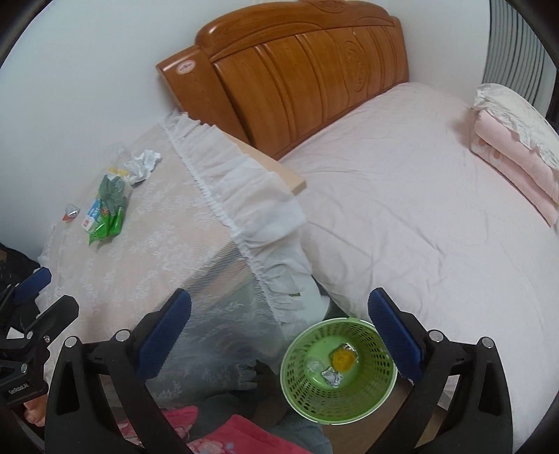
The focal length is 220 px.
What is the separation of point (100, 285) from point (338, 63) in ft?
3.429

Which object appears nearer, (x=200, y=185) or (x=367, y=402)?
(x=200, y=185)

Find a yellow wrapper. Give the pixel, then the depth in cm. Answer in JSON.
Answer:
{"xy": [343, 359], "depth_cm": 58.1}

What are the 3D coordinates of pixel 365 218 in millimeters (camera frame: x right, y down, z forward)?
(253, -34, 592)

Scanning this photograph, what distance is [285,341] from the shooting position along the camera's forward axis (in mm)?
491

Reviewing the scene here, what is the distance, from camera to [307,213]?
2.103 ft

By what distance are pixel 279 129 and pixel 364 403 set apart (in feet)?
2.851

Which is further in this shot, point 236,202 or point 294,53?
point 294,53

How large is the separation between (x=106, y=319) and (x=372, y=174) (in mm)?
806

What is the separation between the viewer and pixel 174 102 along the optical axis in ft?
1.832

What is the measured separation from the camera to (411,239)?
0.530 meters

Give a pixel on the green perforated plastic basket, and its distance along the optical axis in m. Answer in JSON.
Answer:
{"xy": [297, 384], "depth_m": 0.465}

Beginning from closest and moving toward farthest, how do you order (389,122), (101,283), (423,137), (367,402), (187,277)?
(187,277) < (101,283) < (367,402) < (423,137) < (389,122)

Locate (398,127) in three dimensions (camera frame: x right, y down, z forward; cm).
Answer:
(54.0, -46.3, 78.2)

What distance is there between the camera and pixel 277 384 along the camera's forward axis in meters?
0.816

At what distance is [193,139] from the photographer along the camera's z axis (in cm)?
41.4

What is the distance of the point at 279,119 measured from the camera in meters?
0.674

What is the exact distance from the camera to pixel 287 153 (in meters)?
0.804

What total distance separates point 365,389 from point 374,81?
1308 millimetres
